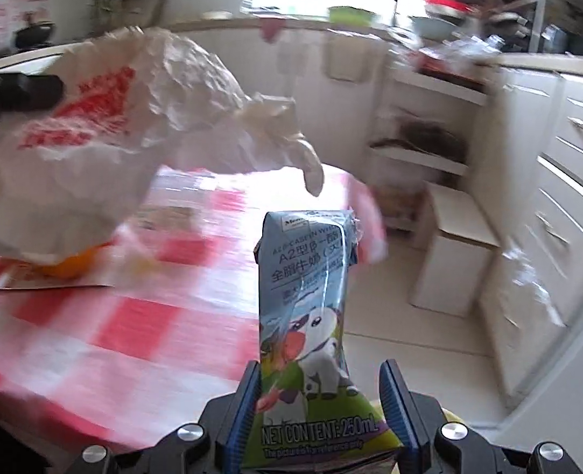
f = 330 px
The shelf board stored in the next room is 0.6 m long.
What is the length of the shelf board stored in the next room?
0.6 m
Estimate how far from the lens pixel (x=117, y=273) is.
Approx. 10.7 inches
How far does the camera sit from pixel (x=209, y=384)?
Approx. 7.0 inches
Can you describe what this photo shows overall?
A black gripper holds a carton with a cartoon cow on it, in a room that looks like a kitchen. To the left is a table with a red and white checked cloth, with a crumpled whitish plastic bag in front of it. White cabinets, shelves and a pale floor are in the background.
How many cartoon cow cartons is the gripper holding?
One
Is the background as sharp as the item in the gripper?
No, the background is blurry while the held item is fairly sharp.
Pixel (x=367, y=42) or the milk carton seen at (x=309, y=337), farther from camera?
Pixel (x=367, y=42)
